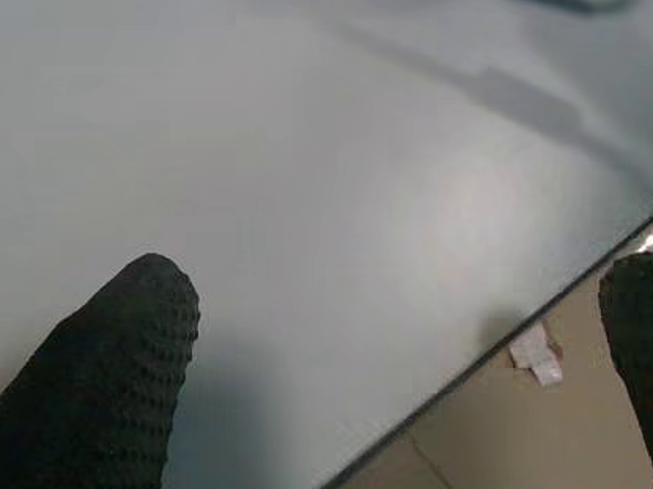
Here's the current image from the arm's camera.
Query: If I'm looking through this camera, how far away is pixel (406, 307)? Report lengths in centimetres. Format: JSON
Result: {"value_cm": 15.4}
Query: Which is more close to camera, pixel (345, 398) or pixel (392, 153)? Format: JSON
Result: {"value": "pixel (345, 398)"}
Query: Which one is less deep in the scene, pixel (620, 242) or pixel (306, 461)? Format: JSON
Result: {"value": "pixel (306, 461)"}
Query: Quick one: depth of pixel (543, 205)? Report lengths in centimetres. Format: JSON
Result: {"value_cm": 18.2}
Query: Tell me the distance from the viewpoint to pixel (147, 428). Report lengths in centimetres. Format: JSON
Result: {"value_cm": 7.4}
